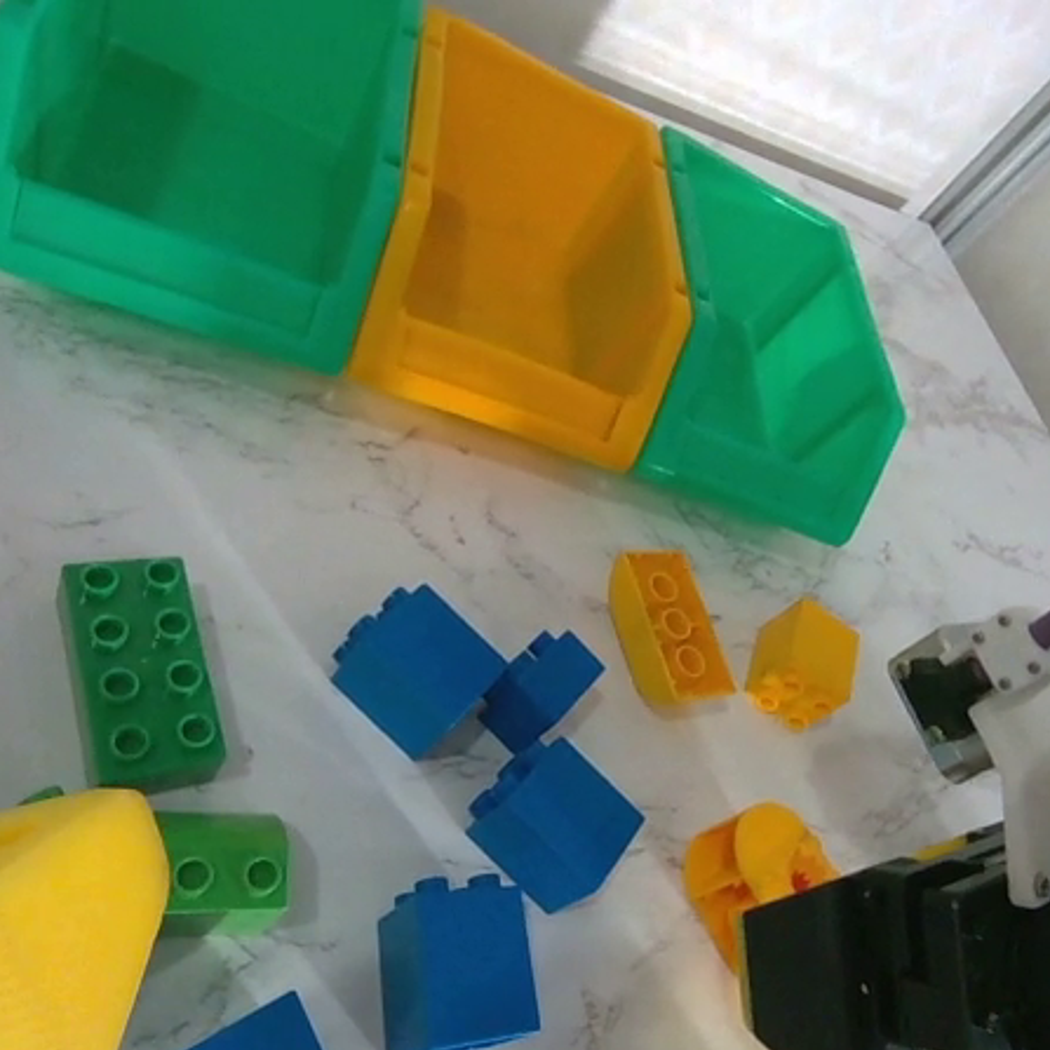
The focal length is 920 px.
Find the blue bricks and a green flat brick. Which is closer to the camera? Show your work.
Blue bricks: pixel (553, 825), depth ≈ 27.6 cm
Green flat brick: pixel (146, 665), depth ≈ 24.7 cm
Comparison: 24.7 < 27.6
Answer: green flat brick
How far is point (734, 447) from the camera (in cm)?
39.4
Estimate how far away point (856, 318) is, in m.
0.456
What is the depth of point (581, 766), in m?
0.290
